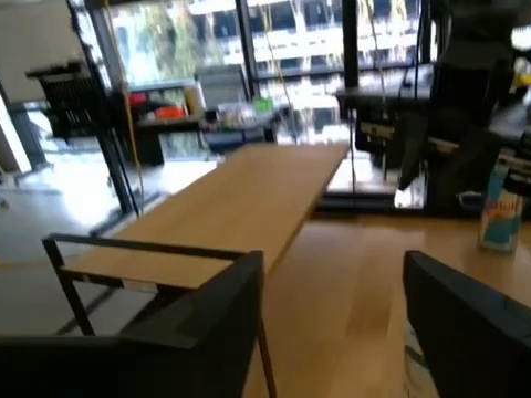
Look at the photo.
Align with the black metal bar at (x=50, y=244): left or right?

left

how far ahead of the gripper tips is the black metal bar at (x=50, y=244) along its axis
[mm] A rough figure will do.

approx. 186 millimetres

